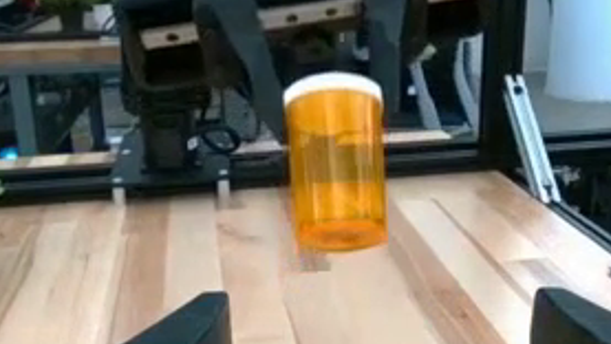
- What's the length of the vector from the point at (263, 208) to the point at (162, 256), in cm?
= 13.9
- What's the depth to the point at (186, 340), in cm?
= 8.6
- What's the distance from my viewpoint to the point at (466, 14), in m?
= 0.379
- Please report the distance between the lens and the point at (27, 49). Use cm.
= 197.2
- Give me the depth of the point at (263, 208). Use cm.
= 72.0
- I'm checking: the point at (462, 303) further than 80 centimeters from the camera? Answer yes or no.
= No
